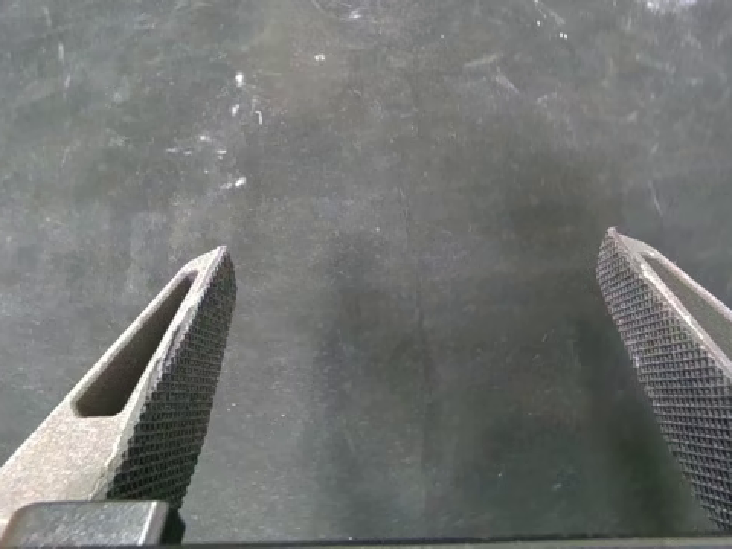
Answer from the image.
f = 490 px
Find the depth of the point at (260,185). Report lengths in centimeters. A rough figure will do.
23

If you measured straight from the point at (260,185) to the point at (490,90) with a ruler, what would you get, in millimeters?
119

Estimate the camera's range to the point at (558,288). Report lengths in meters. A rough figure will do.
0.20

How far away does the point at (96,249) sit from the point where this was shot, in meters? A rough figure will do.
0.22

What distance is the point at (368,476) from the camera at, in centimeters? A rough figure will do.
18

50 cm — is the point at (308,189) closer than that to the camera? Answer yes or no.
yes

